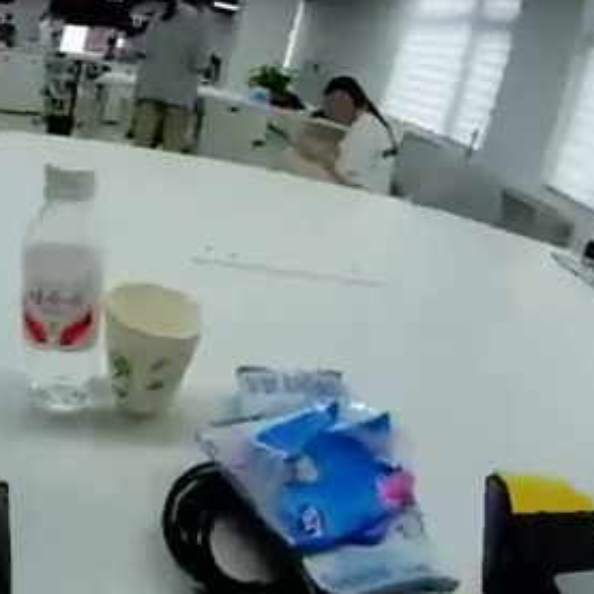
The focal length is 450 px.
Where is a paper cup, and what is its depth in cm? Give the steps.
Pixel: (153, 324)
Edge pixels: (153, 284), (153, 414)
Apparent size = 414 - 284 = 130 px
Real size ~ 9.8 cm
Distance = focal length * real size / apparent size = 450 * 9.8 / 130 = 33.9 cm
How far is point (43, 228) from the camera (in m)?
0.247
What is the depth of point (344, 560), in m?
0.223
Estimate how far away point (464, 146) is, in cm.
343.1
